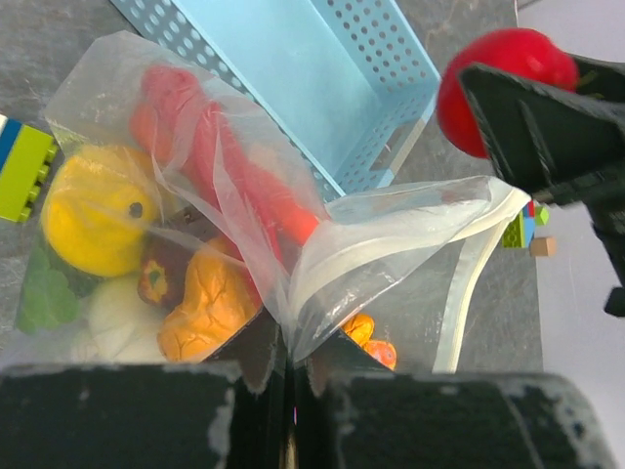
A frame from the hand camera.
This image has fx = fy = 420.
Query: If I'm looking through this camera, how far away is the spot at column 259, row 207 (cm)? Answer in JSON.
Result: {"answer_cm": 13.0}
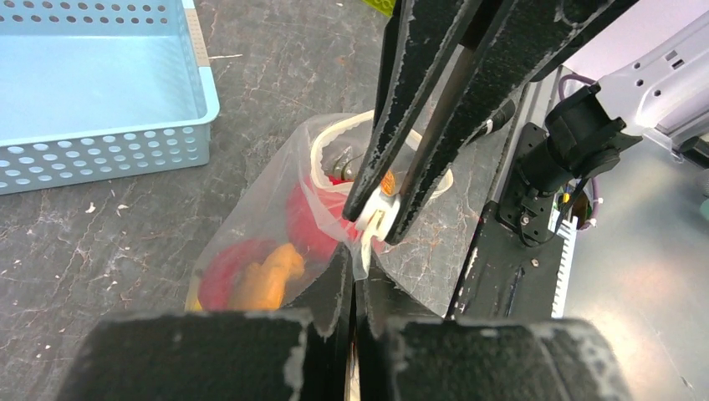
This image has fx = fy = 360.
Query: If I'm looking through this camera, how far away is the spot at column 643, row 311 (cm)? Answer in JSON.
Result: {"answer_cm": 46.3}
